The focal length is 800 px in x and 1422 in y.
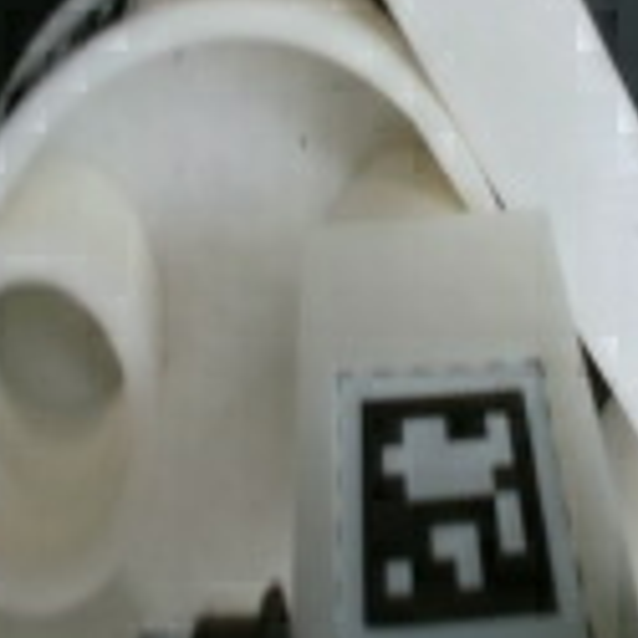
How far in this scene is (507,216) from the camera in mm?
115

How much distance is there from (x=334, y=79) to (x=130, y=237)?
3.6cm

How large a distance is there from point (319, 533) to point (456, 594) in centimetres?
1.4

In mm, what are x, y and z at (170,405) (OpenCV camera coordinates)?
(-26, 8, 148)

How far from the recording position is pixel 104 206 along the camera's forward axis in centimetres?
13.4

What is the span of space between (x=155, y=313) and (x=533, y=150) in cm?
6.5

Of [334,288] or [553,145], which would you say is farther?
[553,145]

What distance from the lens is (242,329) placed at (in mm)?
146

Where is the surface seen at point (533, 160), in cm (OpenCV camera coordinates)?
(3.2, -1.3, 11.9)

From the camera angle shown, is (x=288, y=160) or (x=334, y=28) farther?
(x=288, y=160)

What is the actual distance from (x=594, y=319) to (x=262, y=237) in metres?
0.057

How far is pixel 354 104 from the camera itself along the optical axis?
134 mm

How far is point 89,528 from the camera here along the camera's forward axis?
0.469ft

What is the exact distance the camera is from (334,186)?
0.139 meters

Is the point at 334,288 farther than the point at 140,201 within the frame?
No

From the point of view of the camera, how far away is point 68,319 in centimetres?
14.3

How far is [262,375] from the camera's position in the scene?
0.148 meters
